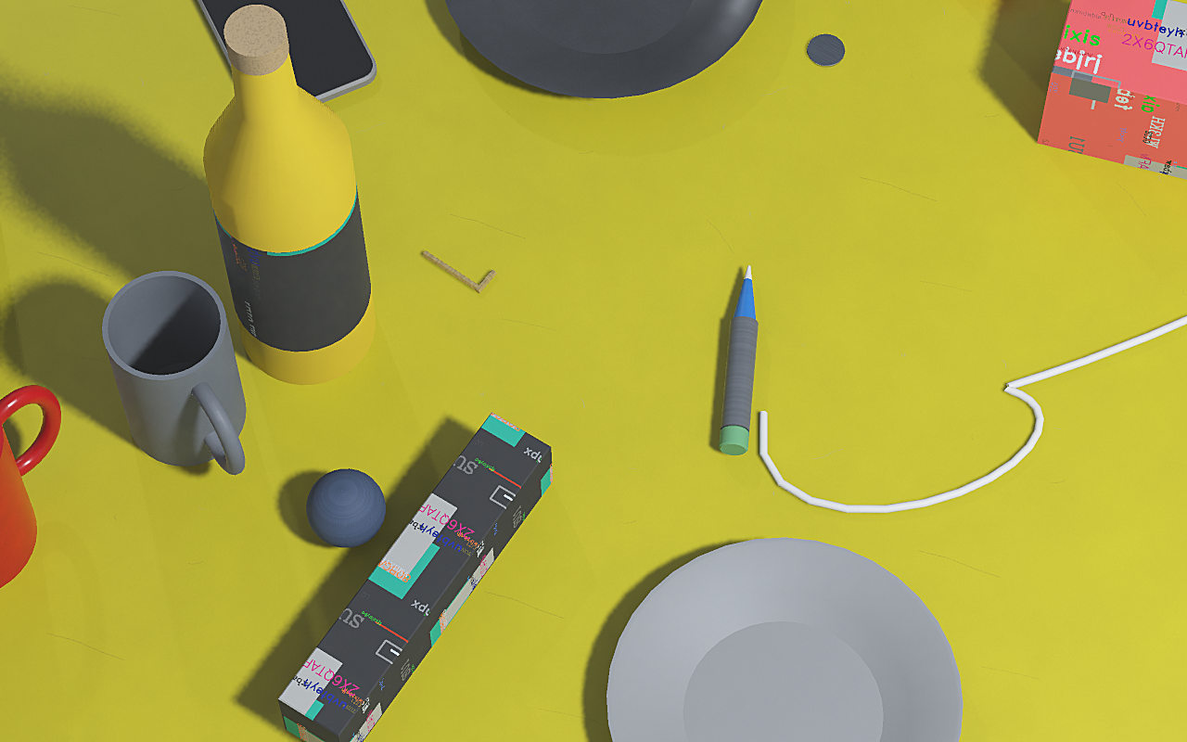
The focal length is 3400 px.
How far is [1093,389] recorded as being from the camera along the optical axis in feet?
6.192

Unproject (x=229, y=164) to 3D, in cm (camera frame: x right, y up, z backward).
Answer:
(-18.4, 10.4, -171.8)

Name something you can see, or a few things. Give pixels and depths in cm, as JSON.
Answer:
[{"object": "box", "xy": [418, 585], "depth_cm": 178.9}]

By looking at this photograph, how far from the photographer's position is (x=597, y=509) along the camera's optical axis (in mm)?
1857

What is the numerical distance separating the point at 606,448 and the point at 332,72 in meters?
0.288

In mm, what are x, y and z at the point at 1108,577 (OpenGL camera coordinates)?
(278, -111, -1835)

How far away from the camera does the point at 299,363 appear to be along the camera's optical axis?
187.0 centimetres

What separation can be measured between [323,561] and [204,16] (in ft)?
1.182

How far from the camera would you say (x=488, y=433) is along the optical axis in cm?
182.9

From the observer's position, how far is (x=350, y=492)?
1.816 meters

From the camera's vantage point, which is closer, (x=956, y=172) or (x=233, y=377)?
(x=233, y=377)

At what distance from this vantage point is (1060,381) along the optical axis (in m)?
1.890

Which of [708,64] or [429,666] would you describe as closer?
[429,666]

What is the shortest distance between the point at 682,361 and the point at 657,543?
11.2 cm

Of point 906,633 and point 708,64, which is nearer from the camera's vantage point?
point 906,633

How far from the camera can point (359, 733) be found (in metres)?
1.781

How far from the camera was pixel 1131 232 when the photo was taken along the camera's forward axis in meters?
1.933

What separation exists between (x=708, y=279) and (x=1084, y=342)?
0.701ft
